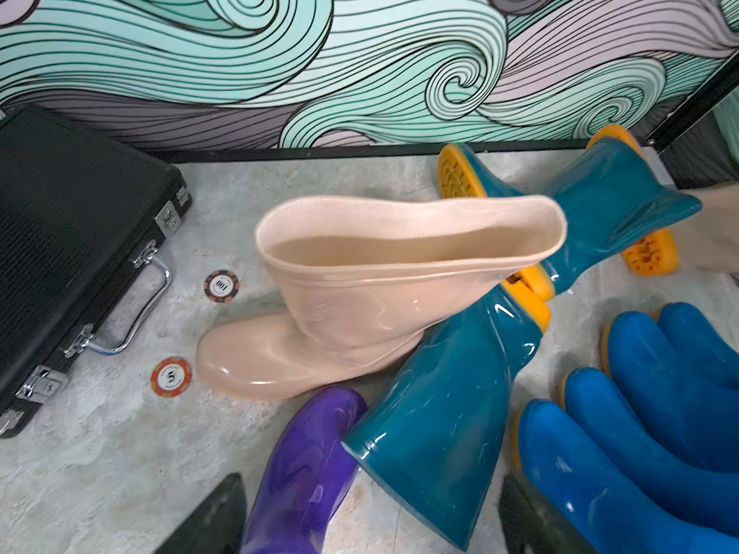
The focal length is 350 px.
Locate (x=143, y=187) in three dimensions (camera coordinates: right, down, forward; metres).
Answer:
(-0.257, -0.095, 0.402)

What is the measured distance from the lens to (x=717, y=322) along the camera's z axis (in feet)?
1.77

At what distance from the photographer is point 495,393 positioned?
37.7 cm

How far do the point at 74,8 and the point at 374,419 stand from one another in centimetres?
48.9

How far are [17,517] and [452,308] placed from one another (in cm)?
42.7

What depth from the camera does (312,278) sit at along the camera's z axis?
0.17 metres

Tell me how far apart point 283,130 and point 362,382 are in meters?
0.37

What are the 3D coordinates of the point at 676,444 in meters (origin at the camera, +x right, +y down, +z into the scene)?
(0.343, 0.174, 0.381)

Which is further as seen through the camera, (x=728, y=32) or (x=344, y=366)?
(x=728, y=32)

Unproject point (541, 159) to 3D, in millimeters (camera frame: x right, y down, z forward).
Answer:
(306, -195, 621)

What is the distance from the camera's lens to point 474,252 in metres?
0.21

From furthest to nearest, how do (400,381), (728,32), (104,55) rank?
(728,32) > (104,55) > (400,381)

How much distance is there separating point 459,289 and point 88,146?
1.502 feet

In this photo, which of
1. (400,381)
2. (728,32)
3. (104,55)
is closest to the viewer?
(400,381)

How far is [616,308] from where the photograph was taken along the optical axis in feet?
1.71

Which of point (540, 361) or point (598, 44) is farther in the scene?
point (598, 44)

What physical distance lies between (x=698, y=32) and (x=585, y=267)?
1.321 feet

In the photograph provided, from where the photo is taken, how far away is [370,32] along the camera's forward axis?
1.457ft

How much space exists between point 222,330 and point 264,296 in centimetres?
8.0

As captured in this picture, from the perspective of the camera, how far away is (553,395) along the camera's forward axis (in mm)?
446

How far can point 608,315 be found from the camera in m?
0.51

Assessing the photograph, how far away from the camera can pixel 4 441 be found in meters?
0.34

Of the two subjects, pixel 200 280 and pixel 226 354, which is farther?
pixel 200 280
